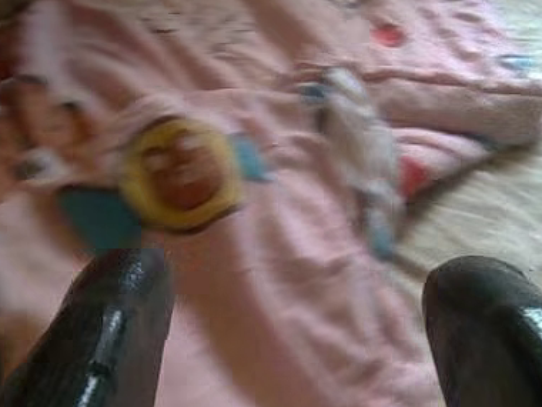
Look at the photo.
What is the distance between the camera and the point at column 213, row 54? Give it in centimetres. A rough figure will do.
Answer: The point at column 213, row 54 sits about 59 centimetres away.
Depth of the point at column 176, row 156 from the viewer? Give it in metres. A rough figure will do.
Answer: The camera is 0.32 metres from the point at column 176, row 156.
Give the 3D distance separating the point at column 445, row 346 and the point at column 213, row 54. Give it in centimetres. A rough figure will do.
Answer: 53 centimetres
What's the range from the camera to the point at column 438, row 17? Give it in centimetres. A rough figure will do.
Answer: 87 centimetres.
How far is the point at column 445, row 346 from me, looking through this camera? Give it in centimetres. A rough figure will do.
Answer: It's 10 centimetres away.
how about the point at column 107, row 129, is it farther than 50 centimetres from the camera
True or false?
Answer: False
